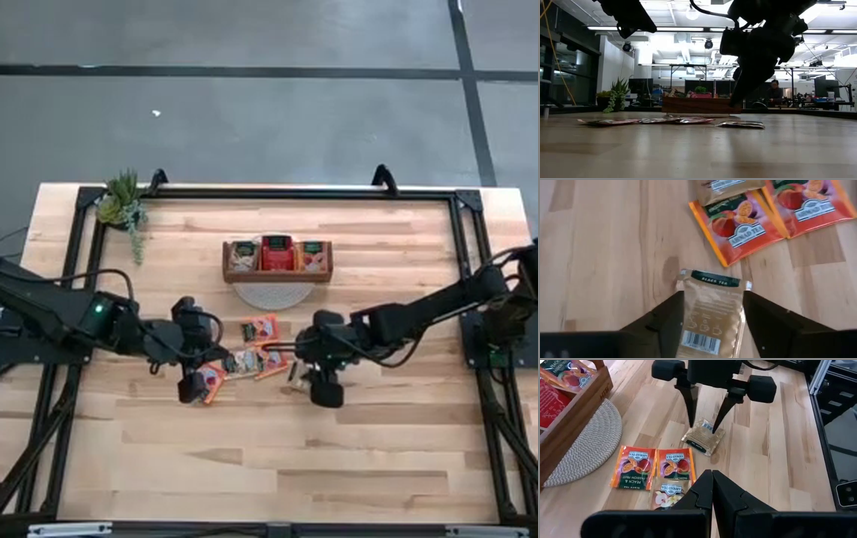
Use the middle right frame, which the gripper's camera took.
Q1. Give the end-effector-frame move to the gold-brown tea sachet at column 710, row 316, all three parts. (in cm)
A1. left 0.3 cm, then down 3.2 cm, then forward 2.1 cm

